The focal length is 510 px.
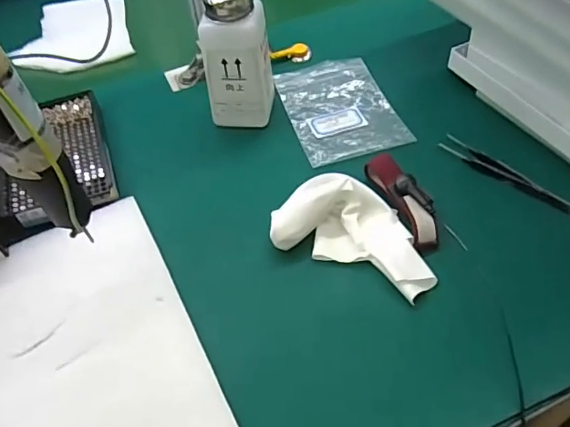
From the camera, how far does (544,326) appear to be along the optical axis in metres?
0.334

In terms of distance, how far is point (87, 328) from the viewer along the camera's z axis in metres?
0.349

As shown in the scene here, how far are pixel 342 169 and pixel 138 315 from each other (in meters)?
0.206

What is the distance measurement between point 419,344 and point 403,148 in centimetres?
18.1

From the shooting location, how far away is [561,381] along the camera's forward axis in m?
0.308

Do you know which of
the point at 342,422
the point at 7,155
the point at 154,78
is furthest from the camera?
the point at 154,78

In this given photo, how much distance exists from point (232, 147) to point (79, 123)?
144 mm

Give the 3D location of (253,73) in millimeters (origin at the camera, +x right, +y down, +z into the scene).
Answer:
(-27, -117, 430)

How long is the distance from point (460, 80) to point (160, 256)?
0.332 m

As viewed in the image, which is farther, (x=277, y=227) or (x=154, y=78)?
(x=154, y=78)

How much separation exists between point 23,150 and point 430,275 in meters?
0.269

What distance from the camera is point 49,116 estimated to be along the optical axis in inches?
18.74

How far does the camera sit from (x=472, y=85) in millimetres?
493

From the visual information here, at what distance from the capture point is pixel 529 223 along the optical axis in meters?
0.388

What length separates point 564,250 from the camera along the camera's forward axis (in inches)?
14.69

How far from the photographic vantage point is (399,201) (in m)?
0.394

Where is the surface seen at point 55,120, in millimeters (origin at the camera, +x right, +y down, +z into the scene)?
(-214, -86, 474)

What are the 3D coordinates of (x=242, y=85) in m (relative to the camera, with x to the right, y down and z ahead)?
(-0.037, -0.109, 0.440)

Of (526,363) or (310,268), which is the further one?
(310,268)

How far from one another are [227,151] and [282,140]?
0.051 m

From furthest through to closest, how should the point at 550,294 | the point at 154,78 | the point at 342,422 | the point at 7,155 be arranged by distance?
the point at 154,78, the point at 550,294, the point at 342,422, the point at 7,155

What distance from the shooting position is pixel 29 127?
0.257m

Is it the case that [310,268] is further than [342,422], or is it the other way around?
[310,268]
